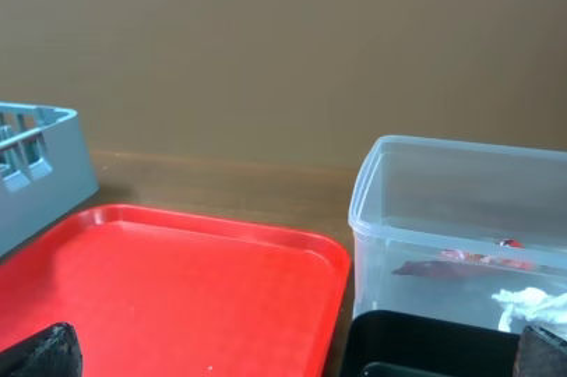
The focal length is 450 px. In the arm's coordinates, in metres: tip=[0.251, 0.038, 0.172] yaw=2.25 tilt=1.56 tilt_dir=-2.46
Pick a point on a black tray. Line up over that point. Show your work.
Black tray: pixel (428, 365)
Spot straight below the gripper: below the image
Error right in the image ~ 0.090 m
Error up in the image ~ 0.154 m
Image right, in the arm's axes = (cos(yaw), sin(yaw)) = (cos(2.25), sin(2.25)) = (-0.628, 0.778)
Image up, in the arm's axes = (-sin(yaw), cos(yaw)) = (-0.778, -0.628)
Move = error right * image right + error up * image up = 0.090 * (-0.628, 0.778) + 0.154 * (-0.778, -0.628) = (-0.176, -0.027) m
Goal = tip + move = (0.251, 0.038) + (-0.176, -0.027) = (0.075, 0.011) m
Length of the move = sqrt((-0.176)**2 + (-0.027)**2) = 0.178 m
Already lined up (within 0.02 m)? 0.178 >= 0.02, so no
